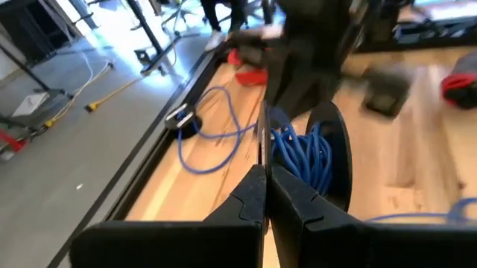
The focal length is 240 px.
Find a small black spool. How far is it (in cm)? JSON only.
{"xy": [181, 123], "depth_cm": 46.5}
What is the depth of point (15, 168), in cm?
227.4
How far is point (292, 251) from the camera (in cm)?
6.9
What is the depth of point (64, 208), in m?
1.708
